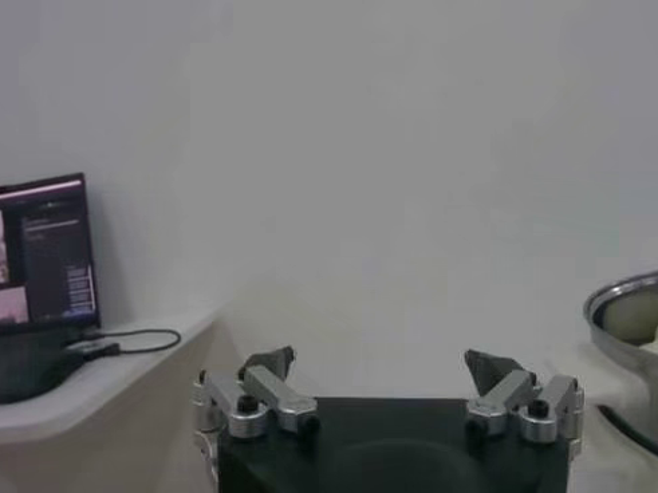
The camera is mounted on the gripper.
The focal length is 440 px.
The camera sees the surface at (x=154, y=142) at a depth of 74.6 centimetres.
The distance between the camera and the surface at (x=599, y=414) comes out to 34.0 centimetres.
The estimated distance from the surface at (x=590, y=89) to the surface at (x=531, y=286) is 30.2 centimetres.
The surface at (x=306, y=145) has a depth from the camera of 69.8 centimetres.
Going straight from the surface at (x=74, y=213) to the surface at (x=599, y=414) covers 77.5 centimetres.
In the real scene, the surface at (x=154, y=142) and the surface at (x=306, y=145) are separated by 25.4 centimetres, point to point.
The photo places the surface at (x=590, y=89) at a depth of 60.9 centimetres.
